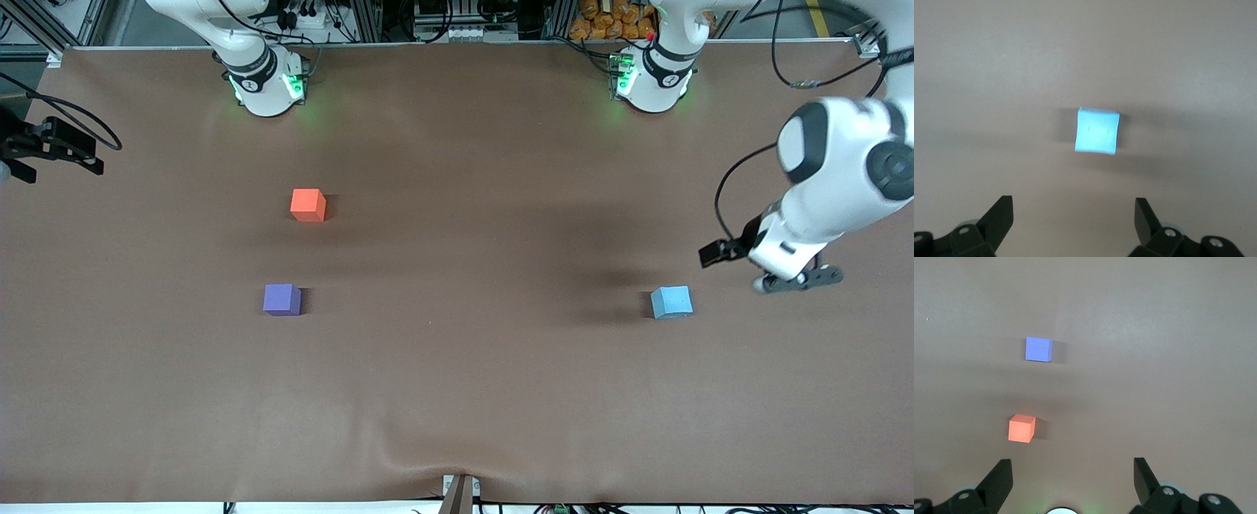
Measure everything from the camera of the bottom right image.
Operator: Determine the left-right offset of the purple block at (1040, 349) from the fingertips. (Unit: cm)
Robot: Left 11 cm
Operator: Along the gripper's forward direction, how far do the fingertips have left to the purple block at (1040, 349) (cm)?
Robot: Roughly 41 cm
